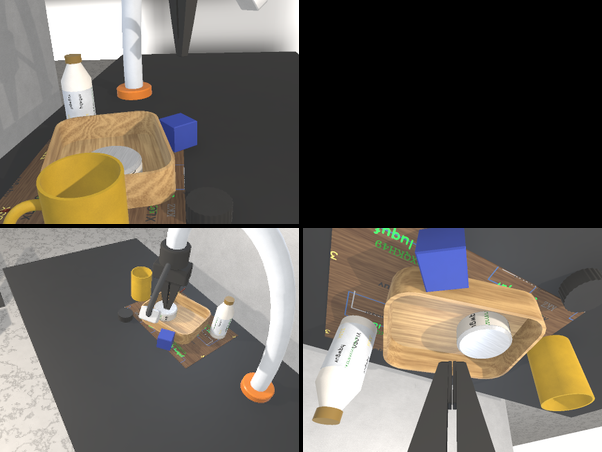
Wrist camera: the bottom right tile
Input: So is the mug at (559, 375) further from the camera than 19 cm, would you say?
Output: yes
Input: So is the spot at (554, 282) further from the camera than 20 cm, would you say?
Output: yes
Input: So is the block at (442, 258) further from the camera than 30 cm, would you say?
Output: no
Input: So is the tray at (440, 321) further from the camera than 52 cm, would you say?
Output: no
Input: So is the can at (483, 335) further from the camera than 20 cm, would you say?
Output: yes
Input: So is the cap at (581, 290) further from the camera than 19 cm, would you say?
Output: yes
